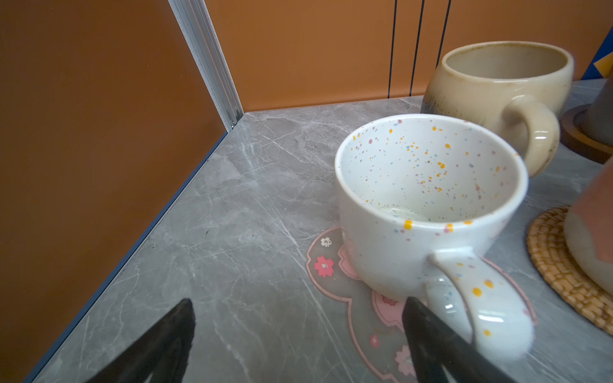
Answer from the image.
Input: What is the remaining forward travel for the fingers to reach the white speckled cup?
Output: 8.5 cm
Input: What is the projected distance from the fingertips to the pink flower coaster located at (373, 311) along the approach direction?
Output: 3.9 cm
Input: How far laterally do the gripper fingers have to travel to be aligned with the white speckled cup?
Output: right: 10.0 cm
